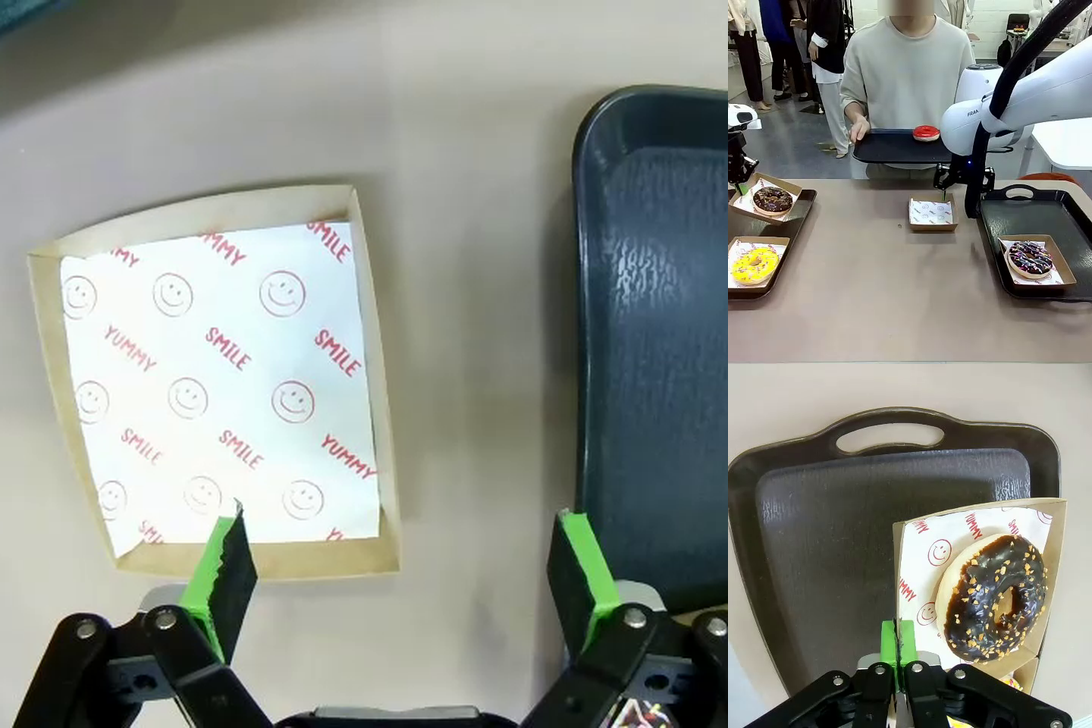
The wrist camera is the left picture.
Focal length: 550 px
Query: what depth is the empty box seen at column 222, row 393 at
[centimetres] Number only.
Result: 21.7
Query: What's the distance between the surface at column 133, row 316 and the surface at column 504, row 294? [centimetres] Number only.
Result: 14.5
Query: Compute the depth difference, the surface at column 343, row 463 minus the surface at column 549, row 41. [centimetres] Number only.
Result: 5.1
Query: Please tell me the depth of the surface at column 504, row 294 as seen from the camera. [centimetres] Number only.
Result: 19.7
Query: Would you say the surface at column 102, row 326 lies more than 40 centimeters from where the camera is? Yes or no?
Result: no
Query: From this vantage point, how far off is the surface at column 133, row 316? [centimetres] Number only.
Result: 21.0
